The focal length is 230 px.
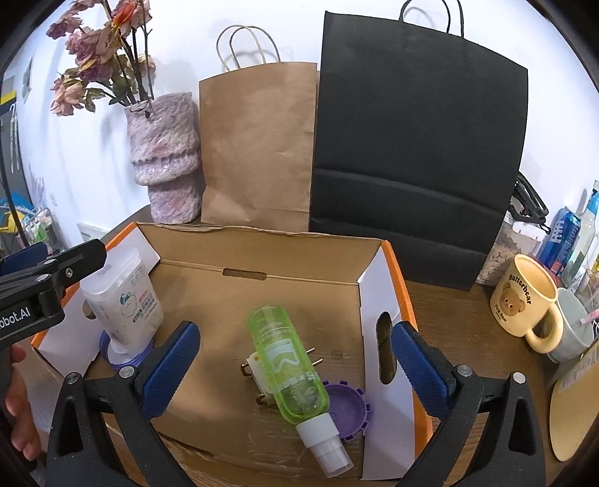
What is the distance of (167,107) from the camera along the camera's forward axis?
254mm

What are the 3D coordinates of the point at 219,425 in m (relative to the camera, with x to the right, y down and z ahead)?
(-0.062, 0.136, 0.139)

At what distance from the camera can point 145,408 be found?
4.9 cm

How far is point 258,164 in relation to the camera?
0.300 meters

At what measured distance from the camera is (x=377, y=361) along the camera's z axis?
169 mm

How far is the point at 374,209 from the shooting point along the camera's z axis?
25.2cm

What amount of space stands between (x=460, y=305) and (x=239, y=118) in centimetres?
39.6

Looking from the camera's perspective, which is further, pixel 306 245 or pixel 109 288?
pixel 306 245

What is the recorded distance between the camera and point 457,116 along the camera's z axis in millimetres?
162

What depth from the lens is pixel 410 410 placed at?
10.3 cm

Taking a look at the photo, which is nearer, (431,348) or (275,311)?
(431,348)

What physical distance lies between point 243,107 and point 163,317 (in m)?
0.286

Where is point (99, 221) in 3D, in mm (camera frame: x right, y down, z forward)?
(-775, -129, 652)

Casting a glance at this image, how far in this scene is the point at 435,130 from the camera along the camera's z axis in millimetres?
181

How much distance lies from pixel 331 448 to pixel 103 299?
0.600ft

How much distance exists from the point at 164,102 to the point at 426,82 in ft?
1.129

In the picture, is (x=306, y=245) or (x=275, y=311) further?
(x=306, y=245)

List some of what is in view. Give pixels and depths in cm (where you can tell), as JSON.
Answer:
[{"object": "green bottle", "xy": [288, 367], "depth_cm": 12.8}, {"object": "mug", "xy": [528, 299]}, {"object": "purple toothed cap", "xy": [346, 408], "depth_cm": 14.7}, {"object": "grey cup", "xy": [576, 329]}]
